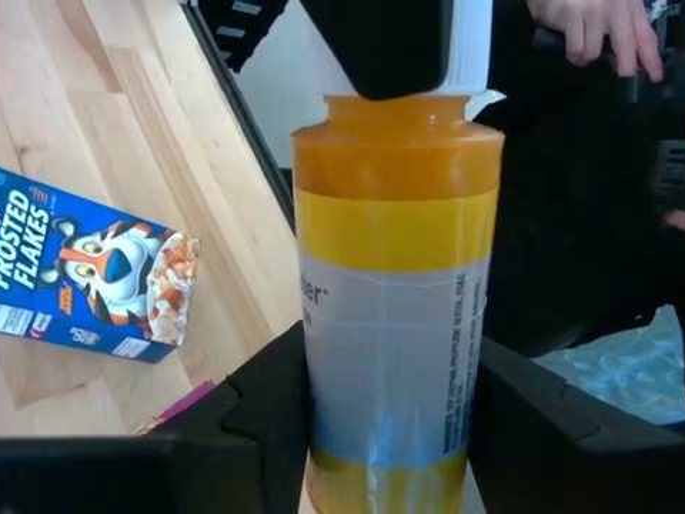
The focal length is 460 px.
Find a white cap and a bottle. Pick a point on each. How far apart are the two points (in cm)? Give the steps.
White cap: pixel (473, 47), depth ≈ 6.2 cm
Bottle: pixel (397, 164), depth ≈ 6.1 cm
Difference across the image ≈ 1.9 cm
Depth difference = 6.2 - 6.1 = 0.1 cm
Distance = √(difference across the image² + depth difference²) = √(1.9² + 0.1²) = 1.9 cm
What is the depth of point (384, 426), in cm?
7.5
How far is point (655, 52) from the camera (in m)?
0.405
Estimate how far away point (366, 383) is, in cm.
7.3
